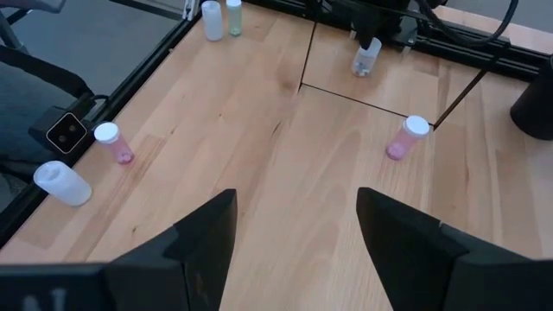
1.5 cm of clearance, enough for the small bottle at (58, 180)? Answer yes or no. no
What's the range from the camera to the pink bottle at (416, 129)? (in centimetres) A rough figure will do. 31 cm
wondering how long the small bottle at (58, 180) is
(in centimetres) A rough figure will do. 6 cm
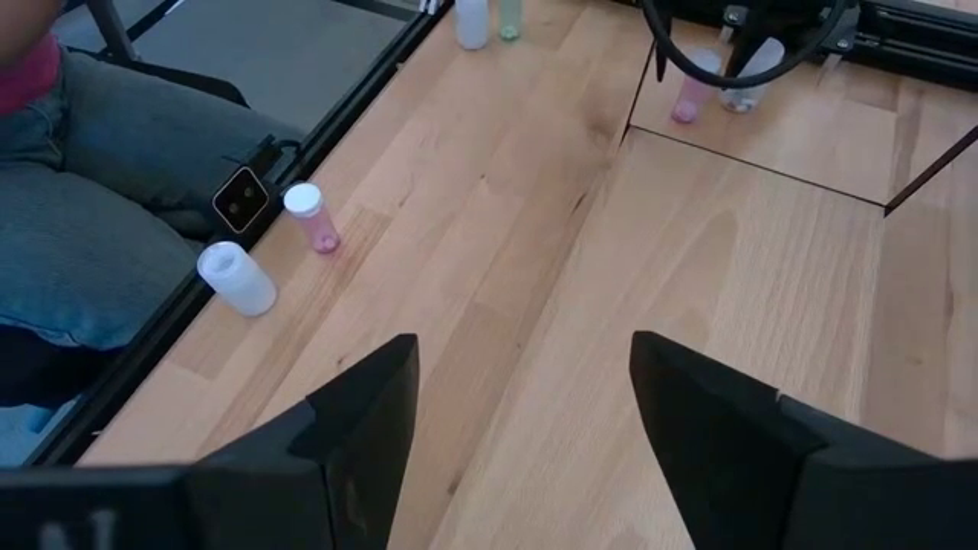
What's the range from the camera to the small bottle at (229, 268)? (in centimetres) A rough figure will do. 33 cm
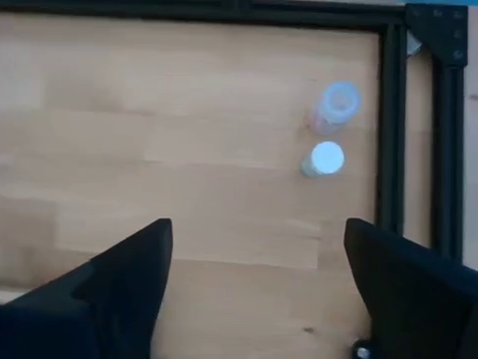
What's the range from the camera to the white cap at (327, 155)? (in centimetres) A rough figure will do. 26 cm
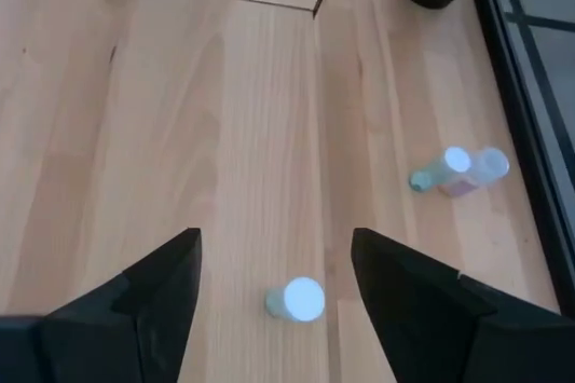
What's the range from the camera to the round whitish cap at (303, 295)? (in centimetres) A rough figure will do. 21 cm
